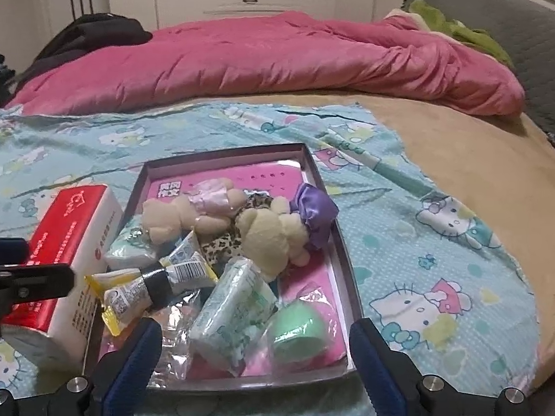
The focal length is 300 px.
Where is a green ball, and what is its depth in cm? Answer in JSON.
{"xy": [298, 327], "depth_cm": 20.1}
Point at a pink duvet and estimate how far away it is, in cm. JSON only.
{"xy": [290, 50], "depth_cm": 61.5}
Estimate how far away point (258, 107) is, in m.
0.558
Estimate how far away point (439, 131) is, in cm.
56.9
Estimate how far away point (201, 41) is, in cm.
64.3
